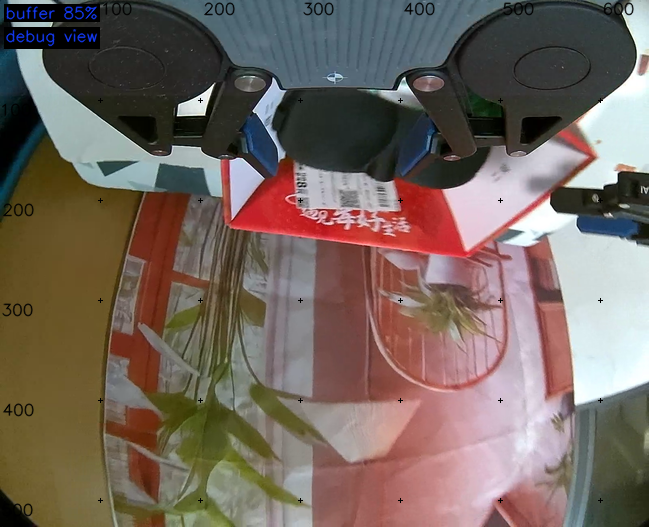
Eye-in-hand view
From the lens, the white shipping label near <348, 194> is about 37.6 cm away.
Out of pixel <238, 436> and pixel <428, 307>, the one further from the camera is pixel <428, 307>.
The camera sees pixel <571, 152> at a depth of 22.3 cm.
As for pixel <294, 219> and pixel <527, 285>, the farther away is pixel <527, 285>.
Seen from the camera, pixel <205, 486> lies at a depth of 38.2 cm.
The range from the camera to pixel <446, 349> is 64.5 cm.
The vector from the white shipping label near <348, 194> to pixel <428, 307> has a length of 41.9 cm.
